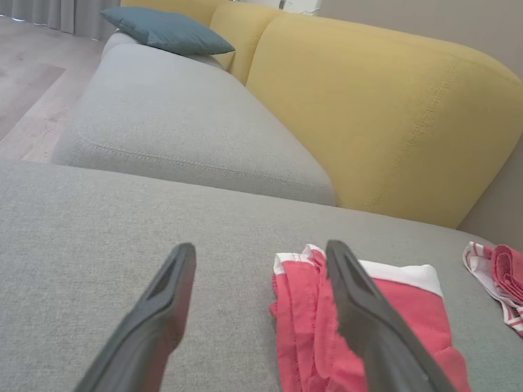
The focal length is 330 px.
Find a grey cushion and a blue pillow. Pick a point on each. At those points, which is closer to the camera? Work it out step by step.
Grey cushion: pixel (172, 125), depth ≈ 63.7 cm
Blue pillow: pixel (166, 31), depth ≈ 145.8 cm
Comparison: 63.7 < 145.8
Closer to the camera: grey cushion
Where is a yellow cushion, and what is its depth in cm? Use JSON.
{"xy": [401, 106], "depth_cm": 65.7}
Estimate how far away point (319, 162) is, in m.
0.890
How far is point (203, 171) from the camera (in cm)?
60.4
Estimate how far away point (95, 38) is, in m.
3.098
